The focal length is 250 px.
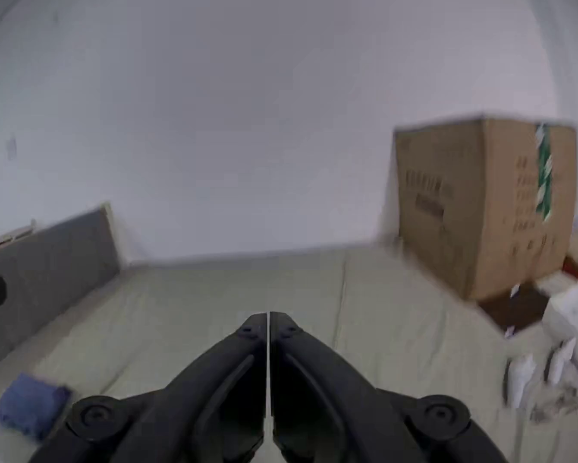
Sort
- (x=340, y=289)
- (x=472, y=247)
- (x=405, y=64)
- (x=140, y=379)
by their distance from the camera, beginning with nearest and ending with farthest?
(x=140, y=379)
(x=472, y=247)
(x=340, y=289)
(x=405, y=64)

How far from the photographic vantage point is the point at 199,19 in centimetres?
82.3

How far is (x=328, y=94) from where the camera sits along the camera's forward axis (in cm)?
95.9

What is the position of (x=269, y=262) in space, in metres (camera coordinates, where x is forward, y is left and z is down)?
(1.072, 0.083, 0.136)

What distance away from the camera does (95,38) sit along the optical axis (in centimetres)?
79.9

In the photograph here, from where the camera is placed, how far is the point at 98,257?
3.267 feet

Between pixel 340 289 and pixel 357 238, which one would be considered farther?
pixel 357 238

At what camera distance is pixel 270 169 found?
1.07m

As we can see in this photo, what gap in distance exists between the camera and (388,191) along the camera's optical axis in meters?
1.09

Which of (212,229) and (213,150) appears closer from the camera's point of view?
(213,150)

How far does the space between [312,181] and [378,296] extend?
0.59 m

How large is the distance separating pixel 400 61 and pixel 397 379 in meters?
1.22

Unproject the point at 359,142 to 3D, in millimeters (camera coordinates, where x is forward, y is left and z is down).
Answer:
(1026, -325, -393)

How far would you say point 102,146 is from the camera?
40.17 inches

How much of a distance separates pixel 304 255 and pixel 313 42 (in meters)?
0.97

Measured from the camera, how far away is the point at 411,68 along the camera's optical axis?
0.90 m

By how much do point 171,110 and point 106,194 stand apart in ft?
2.01

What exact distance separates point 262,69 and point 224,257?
2.981 feet

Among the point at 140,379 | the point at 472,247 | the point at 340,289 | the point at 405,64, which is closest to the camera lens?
the point at 140,379

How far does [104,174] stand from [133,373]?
110.6 cm

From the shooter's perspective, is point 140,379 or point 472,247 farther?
point 472,247

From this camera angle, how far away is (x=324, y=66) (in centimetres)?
91.5

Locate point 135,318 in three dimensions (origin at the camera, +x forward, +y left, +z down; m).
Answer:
(0.709, 0.524, 0.314)
